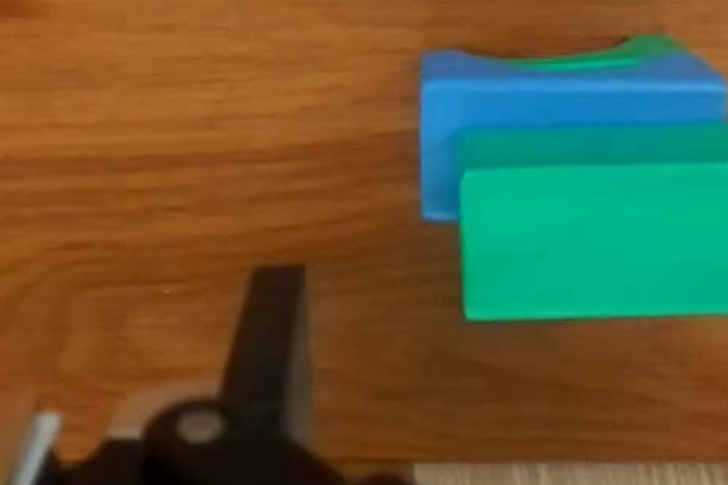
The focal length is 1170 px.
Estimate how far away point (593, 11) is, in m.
0.286
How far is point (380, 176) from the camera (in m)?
0.299
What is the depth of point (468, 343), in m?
0.313
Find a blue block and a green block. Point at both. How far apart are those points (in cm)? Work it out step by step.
Blue block: at (634, 85), depth ≈ 22.8 cm
Green block: at (628, 220), depth ≈ 21.0 cm
Gap across the image ≈ 2.6 cm
Depth gap = 22.8 - 21.0 = 1.8 cm
Total distance = sqrt(gap across the image^2 + depth gap^2) = sqrt(2.6^2 + 1.8^2) = 3.2 cm
